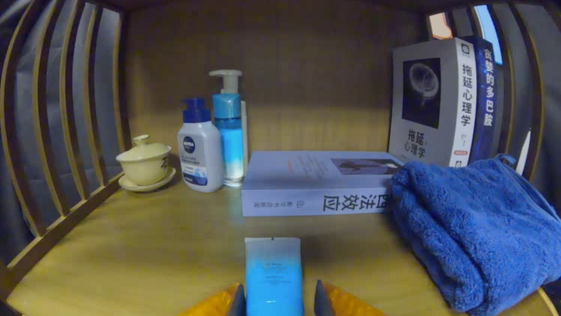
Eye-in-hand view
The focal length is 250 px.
1. How far is the wooden countertop at pixel column 133, row 260 from me, looking through this camera in inches? Digits only.
6.6
2. Is the surface at column 277, row 222 less than 20 inches away from where the picture was taken?
Yep.
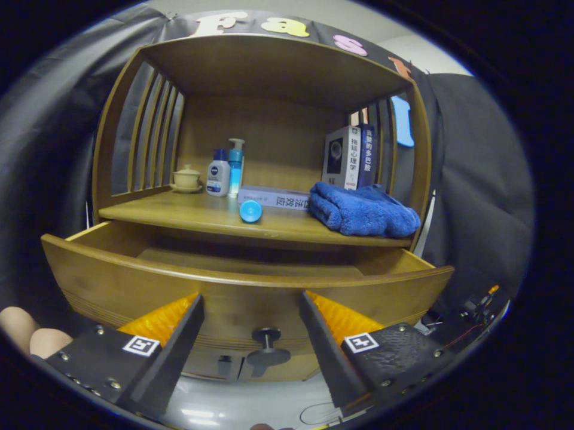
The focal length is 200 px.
3. How far is the bench at pixel column 201, row 215 from me, looking through this camera in inches? Digits only.
10.7
4. Is the blue pump bottle at pixel column 235, row 167 less than 40 inches away from where the picture was taken?
Yep.
